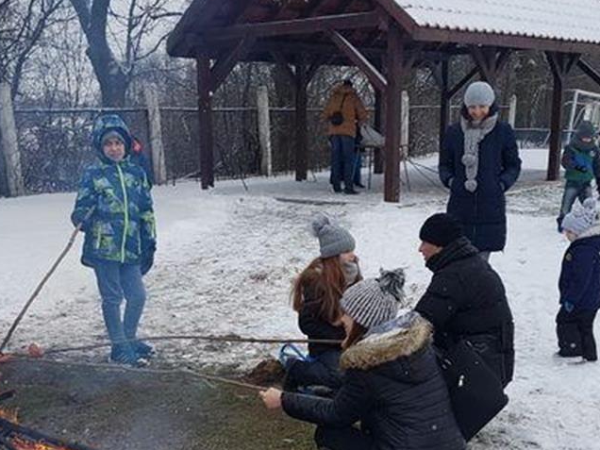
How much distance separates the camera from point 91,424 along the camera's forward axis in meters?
5.10

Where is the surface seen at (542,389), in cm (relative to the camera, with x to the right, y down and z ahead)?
(165, 112, 578)

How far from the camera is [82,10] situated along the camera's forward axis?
20.2 metres

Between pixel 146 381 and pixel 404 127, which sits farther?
pixel 404 127

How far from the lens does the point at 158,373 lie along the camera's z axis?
6.04 metres

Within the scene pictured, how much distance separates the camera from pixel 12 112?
48.7 feet

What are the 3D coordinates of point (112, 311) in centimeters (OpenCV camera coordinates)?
(-134, 62, 610)

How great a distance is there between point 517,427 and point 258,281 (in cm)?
421

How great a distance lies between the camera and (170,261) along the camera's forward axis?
9.82 m

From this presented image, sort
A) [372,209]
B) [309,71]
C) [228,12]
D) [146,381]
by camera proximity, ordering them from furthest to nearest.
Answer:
[309,71] → [228,12] → [372,209] → [146,381]

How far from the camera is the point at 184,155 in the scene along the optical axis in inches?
723

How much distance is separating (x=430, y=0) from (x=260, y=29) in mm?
2794

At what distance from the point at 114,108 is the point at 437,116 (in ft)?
43.7

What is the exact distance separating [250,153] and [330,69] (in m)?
6.19

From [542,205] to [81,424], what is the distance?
10.7 meters

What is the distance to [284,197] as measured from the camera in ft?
47.9

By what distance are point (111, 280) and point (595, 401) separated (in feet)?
11.1

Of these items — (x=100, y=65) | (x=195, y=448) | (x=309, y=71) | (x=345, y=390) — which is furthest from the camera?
(x=100, y=65)

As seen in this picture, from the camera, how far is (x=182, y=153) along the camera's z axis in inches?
722

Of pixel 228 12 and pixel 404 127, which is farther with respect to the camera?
pixel 404 127

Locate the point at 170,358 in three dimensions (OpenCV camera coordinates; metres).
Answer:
(-0.98, 1.01, 6.40)

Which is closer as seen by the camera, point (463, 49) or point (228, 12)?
point (228, 12)

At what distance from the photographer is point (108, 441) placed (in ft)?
15.9
